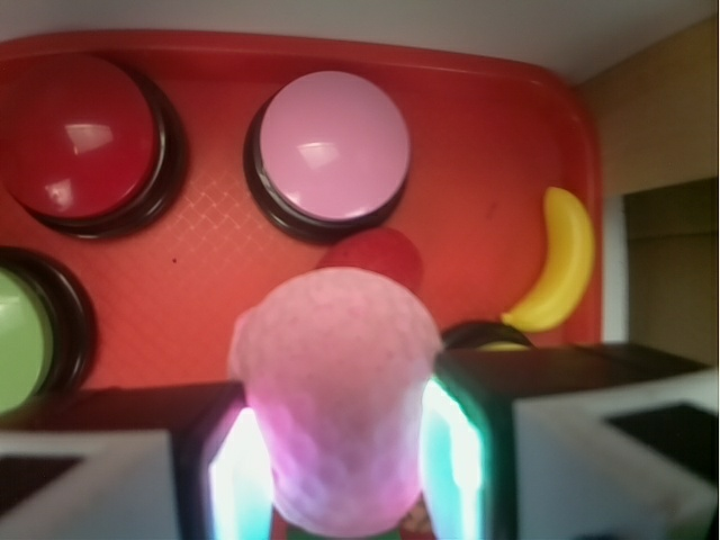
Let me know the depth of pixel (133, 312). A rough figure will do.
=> That's 18 cm.
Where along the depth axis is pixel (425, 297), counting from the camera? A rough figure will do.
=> Looks like 21 cm.
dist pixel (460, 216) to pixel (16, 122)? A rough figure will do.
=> Estimated: 22 cm.
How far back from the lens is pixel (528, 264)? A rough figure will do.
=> Roughly 23 cm.
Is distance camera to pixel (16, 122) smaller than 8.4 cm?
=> no
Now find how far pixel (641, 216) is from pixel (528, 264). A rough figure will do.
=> Approximately 11 cm.
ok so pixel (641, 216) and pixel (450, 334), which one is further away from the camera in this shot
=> Pixel (641, 216) is further away.
